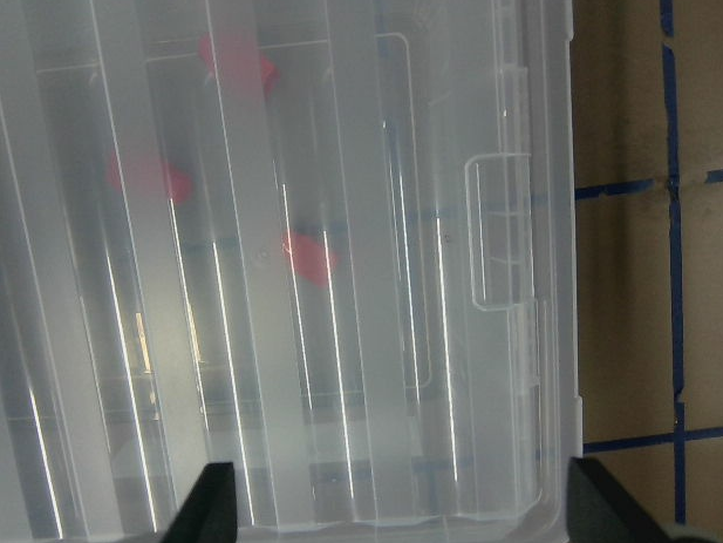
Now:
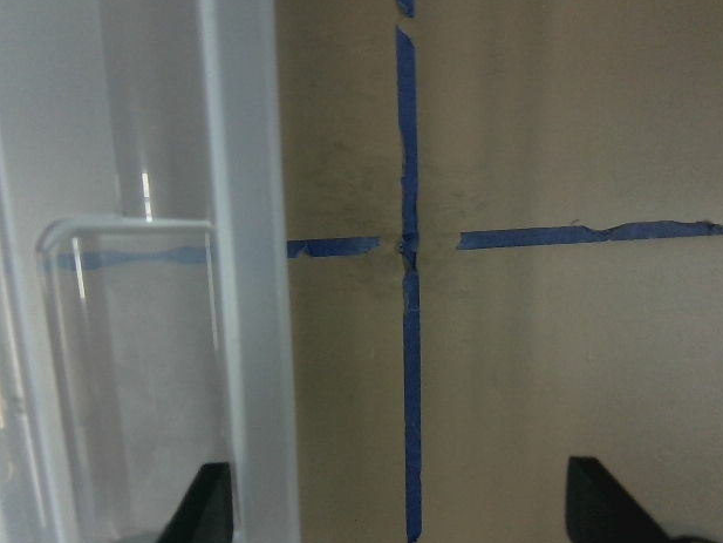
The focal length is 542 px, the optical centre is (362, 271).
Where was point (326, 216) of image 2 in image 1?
[618, 168]
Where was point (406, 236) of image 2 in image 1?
[671, 176]
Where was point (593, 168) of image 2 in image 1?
out of view
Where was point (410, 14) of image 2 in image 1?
[671, 34]
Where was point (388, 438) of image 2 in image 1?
[660, 317]
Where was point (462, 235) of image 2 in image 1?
[708, 173]
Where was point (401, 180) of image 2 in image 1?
[667, 139]
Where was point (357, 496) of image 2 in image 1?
[639, 361]
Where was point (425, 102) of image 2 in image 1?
[682, 88]
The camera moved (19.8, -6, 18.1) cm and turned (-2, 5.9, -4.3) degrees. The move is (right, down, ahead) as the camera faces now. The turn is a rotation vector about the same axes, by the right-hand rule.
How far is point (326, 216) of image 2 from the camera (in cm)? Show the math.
In image 1: (618, 168)
Lens distortion: small
Corrected for the turn = (618, 168) rotated by (2, -5.9, 4.3) degrees = (561, 170)
Parallax in x = 561 - 326 = 235 px
Pixels from centre = 561 - 362 = 199 px
Depth = (focal length * move right - pixels from centre * move ahead) / parallax = (542 * 19.8 - 199 * 18.1) / 235 = (10731.6 - 3601.9) / 235 = 7129.7 / 235 = 30.3 cm
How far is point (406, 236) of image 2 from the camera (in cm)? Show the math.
In image 1: (671, 176)
Lens distortion: small
Corrected for the turn = (671, 176) rotated by (2, -5.9, 4.3) degrees = (609, 182)
Parallax in x = 609 - 406 = 203 px
Pixels from centre = 609 - 362 = 247 px
Depth = (focal length * move right - pixels from centre * move ahead) / parallax = (542 * 19.8 - 247 * 18.1) / 203 = (10731.6 - 4470.7) / 203 = 6260.9 / 203 = 30.8 cm
